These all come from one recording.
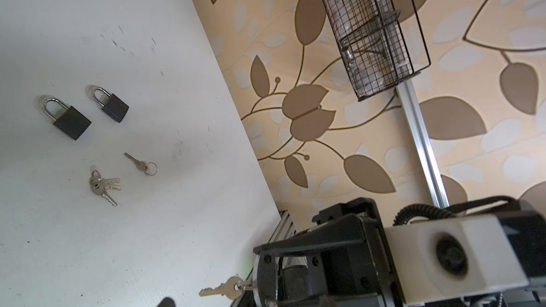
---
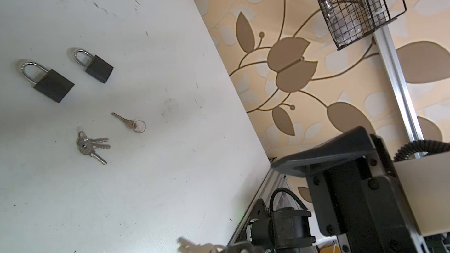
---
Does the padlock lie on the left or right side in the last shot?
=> Left
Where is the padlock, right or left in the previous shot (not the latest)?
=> Left
